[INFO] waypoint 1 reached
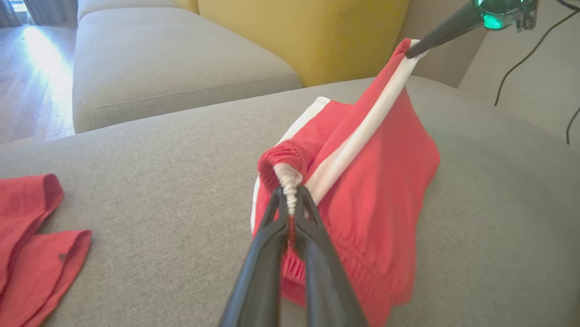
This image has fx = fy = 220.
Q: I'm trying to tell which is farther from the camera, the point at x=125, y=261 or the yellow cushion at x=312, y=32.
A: the yellow cushion at x=312, y=32
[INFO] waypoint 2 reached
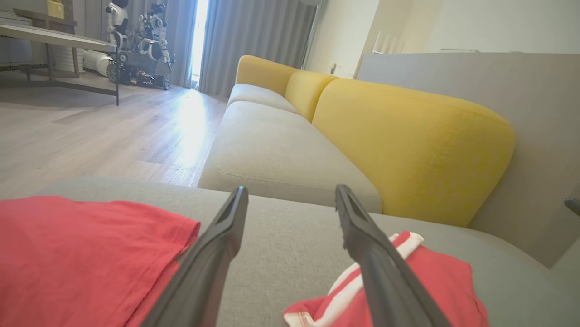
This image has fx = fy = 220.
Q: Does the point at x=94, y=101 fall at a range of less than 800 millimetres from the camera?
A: nope
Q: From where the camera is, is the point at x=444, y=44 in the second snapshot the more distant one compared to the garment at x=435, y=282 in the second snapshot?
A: yep
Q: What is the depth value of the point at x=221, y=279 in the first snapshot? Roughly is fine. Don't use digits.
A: one hundred sixty-one millimetres
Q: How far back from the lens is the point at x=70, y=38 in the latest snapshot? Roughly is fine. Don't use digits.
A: one thousand four hundred six millimetres
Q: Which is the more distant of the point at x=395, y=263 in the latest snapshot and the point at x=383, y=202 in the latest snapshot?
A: the point at x=383, y=202 in the latest snapshot
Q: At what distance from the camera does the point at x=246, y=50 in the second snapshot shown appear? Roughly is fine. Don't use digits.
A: three thousand two hundred seventy-one millimetres
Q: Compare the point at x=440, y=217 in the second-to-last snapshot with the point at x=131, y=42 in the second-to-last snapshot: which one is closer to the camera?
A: the point at x=440, y=217 in the second-to-last snapshot
